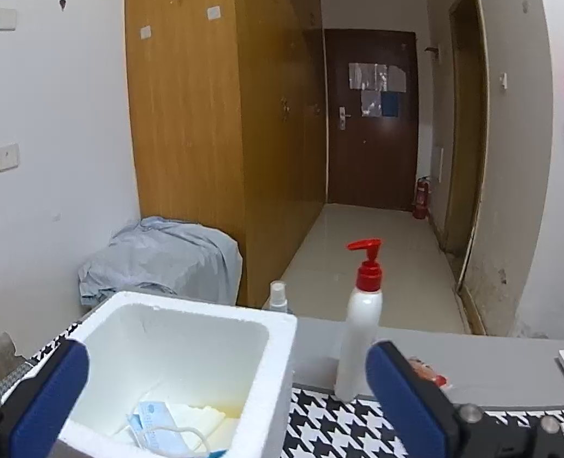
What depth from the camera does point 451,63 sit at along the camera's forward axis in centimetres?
227.6

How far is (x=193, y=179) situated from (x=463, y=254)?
88.03 inches

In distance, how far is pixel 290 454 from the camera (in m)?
0.296

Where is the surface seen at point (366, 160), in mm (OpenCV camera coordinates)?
(971, -768, 3665)

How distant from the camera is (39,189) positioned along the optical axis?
100.2cm

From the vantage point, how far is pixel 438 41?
262.6 centimetres

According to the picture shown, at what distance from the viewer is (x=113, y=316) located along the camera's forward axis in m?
0.267

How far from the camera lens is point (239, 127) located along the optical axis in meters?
1.350

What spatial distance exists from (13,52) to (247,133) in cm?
102.9

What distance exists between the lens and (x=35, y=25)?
0.825 m

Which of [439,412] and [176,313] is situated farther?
[176,313]

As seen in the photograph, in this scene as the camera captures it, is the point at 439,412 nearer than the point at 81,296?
Yes

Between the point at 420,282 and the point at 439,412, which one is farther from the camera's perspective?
the point at 420,282

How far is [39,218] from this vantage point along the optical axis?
101.3cm

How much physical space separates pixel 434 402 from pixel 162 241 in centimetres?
146.2

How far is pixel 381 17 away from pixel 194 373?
155.00 inches

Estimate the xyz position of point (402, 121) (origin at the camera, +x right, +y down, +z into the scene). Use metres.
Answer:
(1.360, -1.182, 3.419)

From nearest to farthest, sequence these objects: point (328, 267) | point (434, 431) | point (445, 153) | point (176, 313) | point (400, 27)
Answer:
point (434, 431) → point (176, 313) → point (328, 267) → point (445, 153) → point (400, 27)

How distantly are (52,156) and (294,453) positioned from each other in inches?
50.16

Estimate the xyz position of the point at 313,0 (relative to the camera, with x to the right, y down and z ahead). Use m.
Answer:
(0.402, -2.245, 2.740)

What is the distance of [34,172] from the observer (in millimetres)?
972

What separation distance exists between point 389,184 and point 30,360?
3743 millimetres

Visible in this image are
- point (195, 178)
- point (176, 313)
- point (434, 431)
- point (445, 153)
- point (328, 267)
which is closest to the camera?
point (434, 431)
